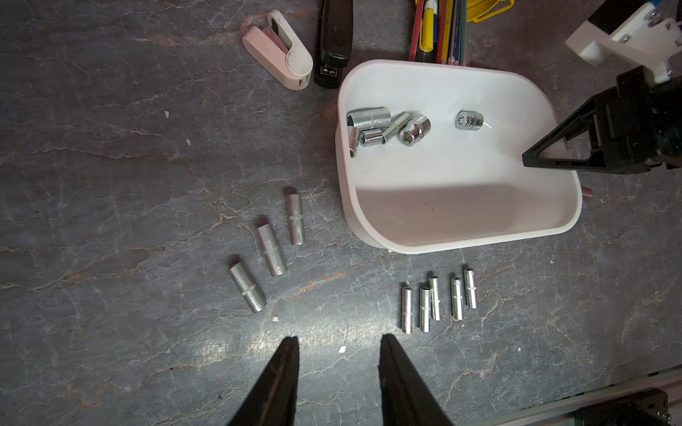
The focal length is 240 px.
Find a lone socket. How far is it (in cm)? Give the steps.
Pixel: (469, 119)
Endpoints: (455, 119), (483, 122)
Span in the image = √((483 − 455)² + (122 − 119)²) = 28 px
Actual span ≈ 3.6 cm
Distance = focal length × actual span ÷ span in the image = 240 × 3.6 ÷ 28 = 30.9 cm
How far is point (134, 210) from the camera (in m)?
0.215
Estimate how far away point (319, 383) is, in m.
0.254
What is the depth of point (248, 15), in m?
0.245
